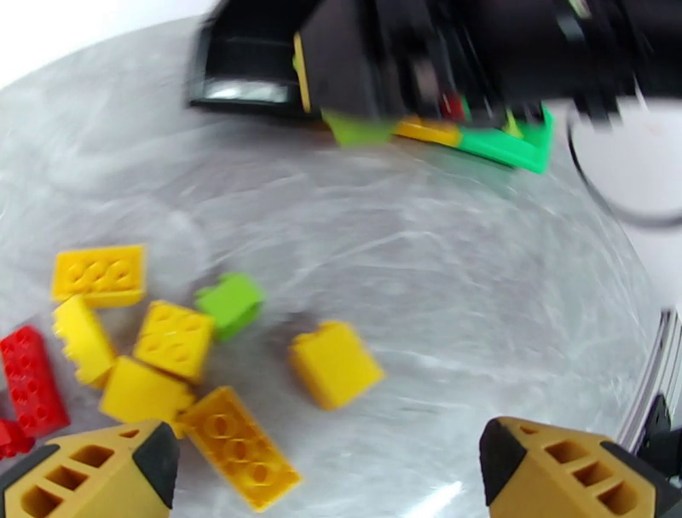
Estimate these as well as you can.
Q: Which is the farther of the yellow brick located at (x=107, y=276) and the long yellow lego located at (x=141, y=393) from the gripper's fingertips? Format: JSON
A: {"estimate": "yellow brick"}
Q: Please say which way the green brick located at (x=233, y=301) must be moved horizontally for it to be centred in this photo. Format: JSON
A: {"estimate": "right"}
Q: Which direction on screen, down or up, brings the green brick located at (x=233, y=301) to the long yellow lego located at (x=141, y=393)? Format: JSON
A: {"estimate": "down"}
